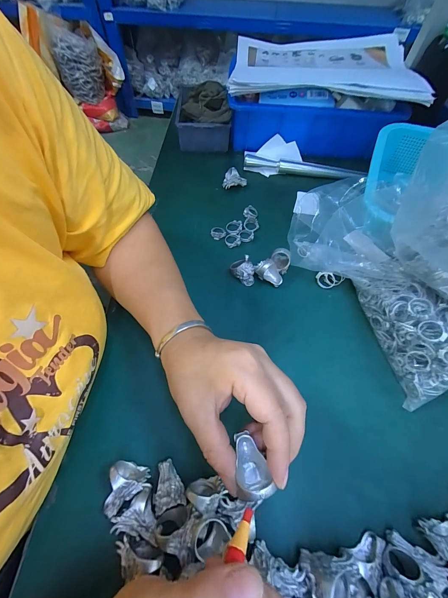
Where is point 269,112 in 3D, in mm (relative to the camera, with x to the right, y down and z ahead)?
(75, -309, 406)

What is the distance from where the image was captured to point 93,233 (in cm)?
21.8

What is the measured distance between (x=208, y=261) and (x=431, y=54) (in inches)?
18.46

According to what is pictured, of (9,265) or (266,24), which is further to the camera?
(266,24)

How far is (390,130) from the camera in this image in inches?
14.17

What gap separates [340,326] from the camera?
31.6cm

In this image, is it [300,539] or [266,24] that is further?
[266,24]

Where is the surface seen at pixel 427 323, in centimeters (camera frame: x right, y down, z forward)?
(19.8, 2.1, 25.7)

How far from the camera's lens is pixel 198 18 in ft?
5.671

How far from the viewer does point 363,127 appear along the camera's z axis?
423 millimetres

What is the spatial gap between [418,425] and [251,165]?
42.2cm

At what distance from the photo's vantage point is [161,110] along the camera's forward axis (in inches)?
79.74

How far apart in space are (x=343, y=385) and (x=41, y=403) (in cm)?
27.8

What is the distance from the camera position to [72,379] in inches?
8.43

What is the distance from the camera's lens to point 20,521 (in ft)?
0.627

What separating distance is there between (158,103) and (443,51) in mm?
2195

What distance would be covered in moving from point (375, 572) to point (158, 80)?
8.996 feet

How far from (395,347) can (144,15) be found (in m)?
2.813

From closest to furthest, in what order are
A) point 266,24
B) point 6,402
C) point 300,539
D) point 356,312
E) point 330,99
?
point 6,402, point 300,539, point 356,312, point 330,99, point 266,24

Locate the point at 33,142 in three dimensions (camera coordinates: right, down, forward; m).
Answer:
(-0.110, -0.091, 0.142)

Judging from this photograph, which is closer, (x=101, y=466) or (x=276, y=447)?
(x=276, y=447)

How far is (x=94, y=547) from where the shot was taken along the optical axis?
0.222 meters

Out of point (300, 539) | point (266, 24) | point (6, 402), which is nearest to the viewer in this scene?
point (6, 402)
